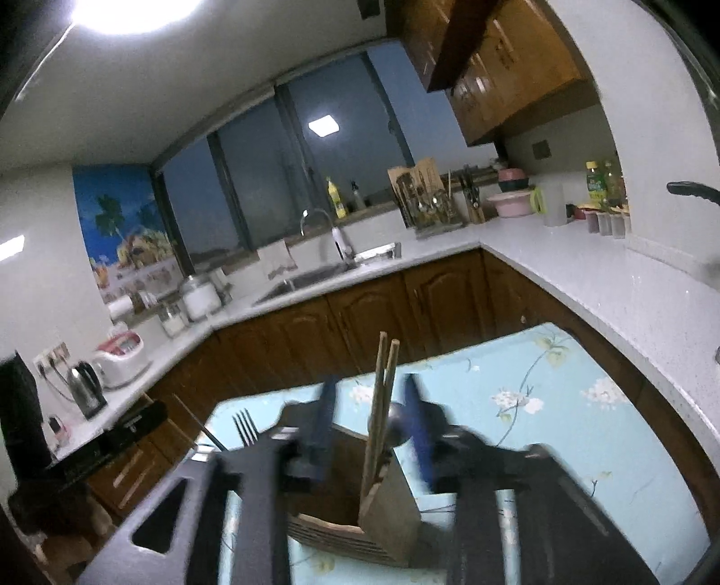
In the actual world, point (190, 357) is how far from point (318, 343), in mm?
About 674 mm, straight-line.
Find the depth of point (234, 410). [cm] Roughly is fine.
That's 56 cm.
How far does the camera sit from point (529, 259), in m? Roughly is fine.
Around 0.66 m.
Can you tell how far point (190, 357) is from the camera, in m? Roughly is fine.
The camera is 1.17 m from point (190, 357).
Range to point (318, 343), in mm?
Point (318, 343) sits about 1335 mm away.
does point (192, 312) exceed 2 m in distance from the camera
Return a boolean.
False
